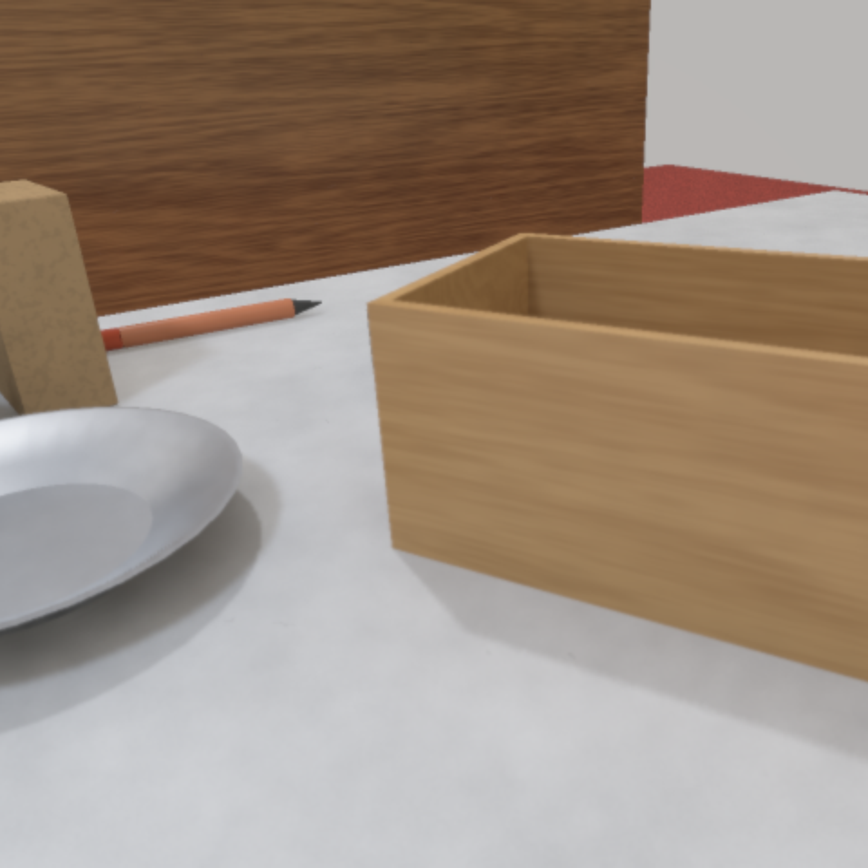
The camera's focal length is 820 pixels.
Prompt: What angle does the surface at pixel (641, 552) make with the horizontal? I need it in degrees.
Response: 90

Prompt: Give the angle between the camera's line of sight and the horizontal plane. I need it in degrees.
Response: 25

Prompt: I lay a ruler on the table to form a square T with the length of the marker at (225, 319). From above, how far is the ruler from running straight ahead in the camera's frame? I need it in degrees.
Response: 25

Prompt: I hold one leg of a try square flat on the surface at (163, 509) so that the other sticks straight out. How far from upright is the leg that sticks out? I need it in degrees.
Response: 27

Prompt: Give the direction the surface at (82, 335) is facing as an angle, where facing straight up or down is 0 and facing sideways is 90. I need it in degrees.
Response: 90

